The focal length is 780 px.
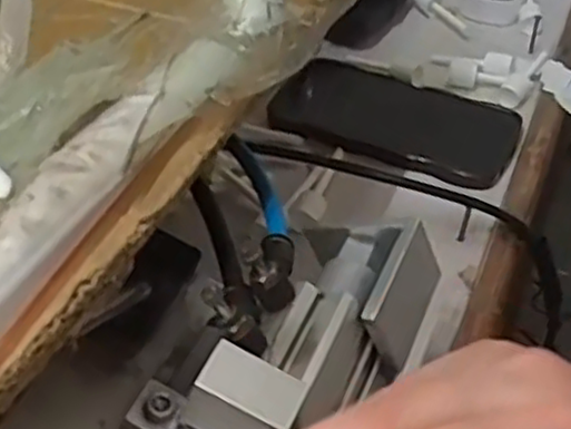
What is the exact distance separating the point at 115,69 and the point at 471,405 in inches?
8.28

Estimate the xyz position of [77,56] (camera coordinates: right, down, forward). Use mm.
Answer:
(-88, -68, 343)

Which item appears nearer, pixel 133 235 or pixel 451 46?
pixel 133 235

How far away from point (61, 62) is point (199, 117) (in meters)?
0.080

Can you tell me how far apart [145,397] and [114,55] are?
0.474 feet

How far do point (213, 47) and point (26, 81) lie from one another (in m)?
0.079

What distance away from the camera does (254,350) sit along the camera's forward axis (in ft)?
0.959

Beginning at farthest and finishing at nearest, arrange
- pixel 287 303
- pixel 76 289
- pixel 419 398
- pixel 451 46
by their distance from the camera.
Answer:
1. pixel 451 46
2. pixel 287 303
3. pixel 76 289
4. pixel 419 398

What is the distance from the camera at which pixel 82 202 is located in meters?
0.258

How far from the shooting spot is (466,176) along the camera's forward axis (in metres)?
0.488

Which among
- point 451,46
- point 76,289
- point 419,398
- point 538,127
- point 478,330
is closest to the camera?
point 419,398

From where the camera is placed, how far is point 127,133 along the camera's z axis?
0.279 m

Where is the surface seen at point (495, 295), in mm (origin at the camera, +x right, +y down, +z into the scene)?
(117, 45, 424)

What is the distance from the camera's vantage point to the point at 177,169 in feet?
0.949

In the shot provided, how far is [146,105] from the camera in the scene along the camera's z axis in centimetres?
28.9

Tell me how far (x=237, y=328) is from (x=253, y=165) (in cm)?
10.8

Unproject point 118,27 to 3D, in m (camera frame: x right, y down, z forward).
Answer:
(-0.074, -0.084, 0.357)

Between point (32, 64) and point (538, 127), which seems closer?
point (32, 64)

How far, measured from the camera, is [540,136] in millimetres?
530

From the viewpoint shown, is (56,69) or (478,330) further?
(478,330)

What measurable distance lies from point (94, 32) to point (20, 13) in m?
0.044

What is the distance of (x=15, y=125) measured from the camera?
0.315 meters

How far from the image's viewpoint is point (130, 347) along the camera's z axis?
332mm
